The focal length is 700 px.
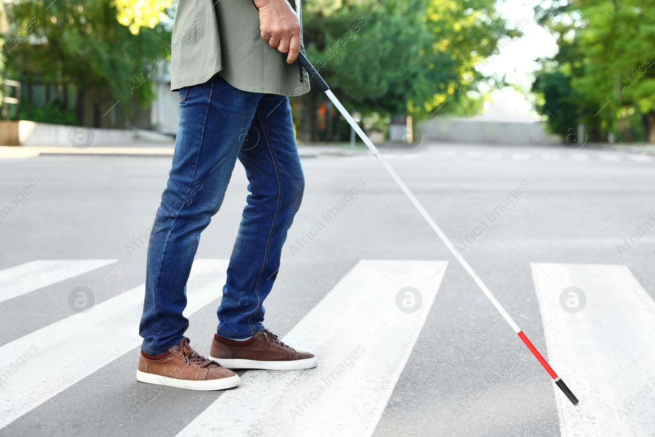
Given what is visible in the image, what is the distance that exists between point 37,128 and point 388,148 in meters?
14.3

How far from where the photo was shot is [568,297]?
4074 mm

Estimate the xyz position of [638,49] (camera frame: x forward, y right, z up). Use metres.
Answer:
(34.16, 15.30, 8.29)

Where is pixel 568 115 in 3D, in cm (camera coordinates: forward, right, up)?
(4438, 1535, 659)

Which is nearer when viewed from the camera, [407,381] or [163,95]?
[407,381]

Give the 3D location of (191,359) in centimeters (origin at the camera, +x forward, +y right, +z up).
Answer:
(257, -50, -52)

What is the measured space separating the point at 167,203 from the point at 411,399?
1.12 m

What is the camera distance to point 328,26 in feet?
92.2

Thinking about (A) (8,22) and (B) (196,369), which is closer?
(B) (196,369)

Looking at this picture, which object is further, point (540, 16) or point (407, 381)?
point (540, 16)

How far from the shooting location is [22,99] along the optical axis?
105 feet

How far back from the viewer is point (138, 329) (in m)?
3.18

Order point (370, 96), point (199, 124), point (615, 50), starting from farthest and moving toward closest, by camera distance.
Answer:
point (615, 50) → point (370, 96) → point (199, 124)

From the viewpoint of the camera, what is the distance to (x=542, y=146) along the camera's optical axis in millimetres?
42125

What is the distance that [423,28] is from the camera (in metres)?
31.3

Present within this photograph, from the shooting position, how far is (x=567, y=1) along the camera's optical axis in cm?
4531

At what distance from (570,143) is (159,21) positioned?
101 feet

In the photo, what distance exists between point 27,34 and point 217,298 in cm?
2325

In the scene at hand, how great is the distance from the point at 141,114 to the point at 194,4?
3564 cm

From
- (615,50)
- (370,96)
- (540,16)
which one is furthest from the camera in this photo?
(540,16)

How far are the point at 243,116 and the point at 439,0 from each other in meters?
46.6

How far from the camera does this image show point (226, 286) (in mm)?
2770

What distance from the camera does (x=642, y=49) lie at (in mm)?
34344
